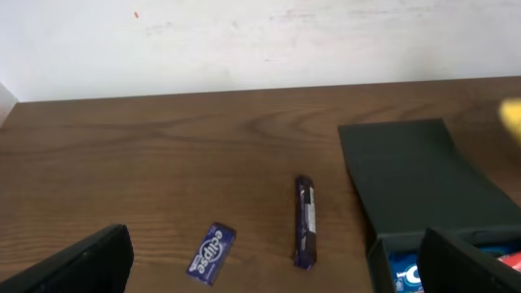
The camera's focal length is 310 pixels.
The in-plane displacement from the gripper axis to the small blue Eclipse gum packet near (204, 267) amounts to 9 cm left and 28 cm down.
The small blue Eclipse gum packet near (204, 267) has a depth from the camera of 43 cm.
